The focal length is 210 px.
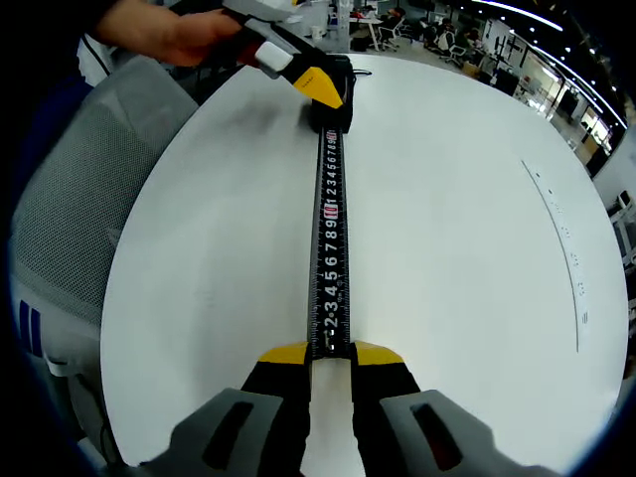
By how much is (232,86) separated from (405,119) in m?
0.366

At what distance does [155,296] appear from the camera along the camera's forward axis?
142mm

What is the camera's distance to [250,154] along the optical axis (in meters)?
0.208

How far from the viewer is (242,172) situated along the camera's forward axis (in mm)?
196

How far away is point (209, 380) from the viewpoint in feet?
0.375

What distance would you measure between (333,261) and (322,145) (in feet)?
0.393

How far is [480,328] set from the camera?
0.123m

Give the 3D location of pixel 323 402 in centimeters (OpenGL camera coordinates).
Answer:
(-0.2, -10.3, -10.9)

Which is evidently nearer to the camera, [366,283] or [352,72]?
[366,283]

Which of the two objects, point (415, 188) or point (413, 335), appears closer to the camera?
point (413, 335)

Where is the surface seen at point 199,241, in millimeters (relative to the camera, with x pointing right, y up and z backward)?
(-112, 2, -163)

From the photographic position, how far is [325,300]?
0.397 feet

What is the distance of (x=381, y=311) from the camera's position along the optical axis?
0.444 ft

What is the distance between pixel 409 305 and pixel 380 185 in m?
0.107

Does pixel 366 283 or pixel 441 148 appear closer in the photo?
pixel 366 283

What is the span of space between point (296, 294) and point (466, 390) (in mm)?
152

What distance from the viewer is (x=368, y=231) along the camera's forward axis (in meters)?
0.162

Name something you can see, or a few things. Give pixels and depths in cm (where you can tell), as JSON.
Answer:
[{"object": "grey mesh chair", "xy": [89, 189]}, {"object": "case", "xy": [335, 119], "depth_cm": 19.7}, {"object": "blade", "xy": [329, 248], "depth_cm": 13.5}]
